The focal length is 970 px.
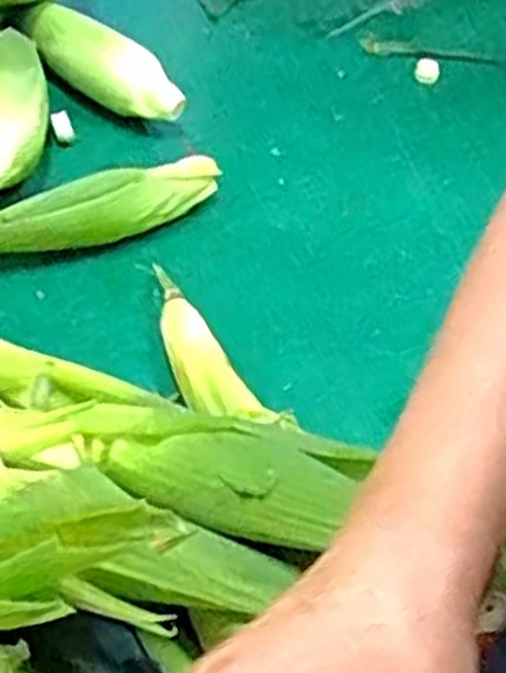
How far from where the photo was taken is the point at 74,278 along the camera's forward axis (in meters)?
0.68

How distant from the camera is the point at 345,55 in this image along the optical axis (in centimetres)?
96.5

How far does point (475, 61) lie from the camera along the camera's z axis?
38.58 inches

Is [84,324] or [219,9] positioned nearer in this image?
[84,324]

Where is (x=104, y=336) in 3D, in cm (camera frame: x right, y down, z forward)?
(-9.9, 0.0, 63.8)

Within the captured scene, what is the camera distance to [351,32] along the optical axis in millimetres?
1007

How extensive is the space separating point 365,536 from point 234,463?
17.1cm

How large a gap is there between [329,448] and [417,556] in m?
0.19

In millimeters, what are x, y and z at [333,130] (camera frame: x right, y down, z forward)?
(70, -181, 869)

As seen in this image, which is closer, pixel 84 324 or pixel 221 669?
pixel 221 669

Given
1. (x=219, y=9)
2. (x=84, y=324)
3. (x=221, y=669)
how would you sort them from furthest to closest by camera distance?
1. (x=219, y=9)
2. (x=84, y=324)
3. (x=221, y=669)

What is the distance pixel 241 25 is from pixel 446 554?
2.716ft

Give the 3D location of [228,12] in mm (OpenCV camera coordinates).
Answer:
(-26, -328, 999)

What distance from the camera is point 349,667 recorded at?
0.24m

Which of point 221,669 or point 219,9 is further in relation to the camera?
point 219,9

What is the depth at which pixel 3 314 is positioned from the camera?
0.63m

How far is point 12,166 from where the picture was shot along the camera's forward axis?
2.325 ft

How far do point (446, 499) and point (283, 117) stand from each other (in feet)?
2.13

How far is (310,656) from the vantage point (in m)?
0.24

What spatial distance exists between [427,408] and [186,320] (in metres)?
0.33

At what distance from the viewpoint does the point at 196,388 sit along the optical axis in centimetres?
57.7

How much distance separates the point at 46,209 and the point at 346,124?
33.2 centimetres

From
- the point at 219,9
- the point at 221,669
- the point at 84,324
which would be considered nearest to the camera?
the point at 221,669
